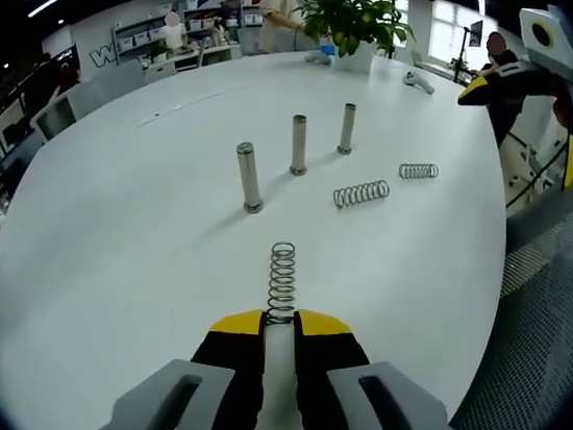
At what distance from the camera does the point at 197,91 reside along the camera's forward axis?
48.4 cm

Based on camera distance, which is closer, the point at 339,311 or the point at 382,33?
the point at 339,311

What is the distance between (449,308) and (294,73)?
693 millimetres

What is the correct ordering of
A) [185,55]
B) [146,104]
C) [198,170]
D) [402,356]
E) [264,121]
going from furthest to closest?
1. [185,55]
2. [146,104]
3. [264,121]
4. [198,170]
5. [402,356]

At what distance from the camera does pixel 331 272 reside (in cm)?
14.4

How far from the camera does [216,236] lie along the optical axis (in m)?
0.165

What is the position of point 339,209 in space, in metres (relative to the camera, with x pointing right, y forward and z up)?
(0.045, 0.184, 0.004)

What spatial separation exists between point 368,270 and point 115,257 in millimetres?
206

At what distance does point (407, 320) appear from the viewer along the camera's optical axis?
116 mm

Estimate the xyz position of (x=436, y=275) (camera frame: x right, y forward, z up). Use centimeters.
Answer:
(11.4, 13.6, -4.7)

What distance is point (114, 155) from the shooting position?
10.71 inches

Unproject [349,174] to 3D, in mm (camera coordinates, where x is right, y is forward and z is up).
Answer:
(65, 217, 42)

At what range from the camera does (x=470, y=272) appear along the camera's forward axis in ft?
0.438

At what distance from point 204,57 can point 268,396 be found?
4.112m

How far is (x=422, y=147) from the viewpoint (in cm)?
26.7

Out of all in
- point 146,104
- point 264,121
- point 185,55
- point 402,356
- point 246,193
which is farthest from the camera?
point 185,55

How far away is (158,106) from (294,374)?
0.573 m

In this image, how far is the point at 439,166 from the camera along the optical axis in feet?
0.775

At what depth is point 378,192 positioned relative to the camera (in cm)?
19.2

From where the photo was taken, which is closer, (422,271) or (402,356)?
(402,356)

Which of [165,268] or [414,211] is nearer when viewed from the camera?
[165,268]

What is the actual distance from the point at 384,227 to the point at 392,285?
2.08 inches

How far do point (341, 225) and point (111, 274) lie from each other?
196mm
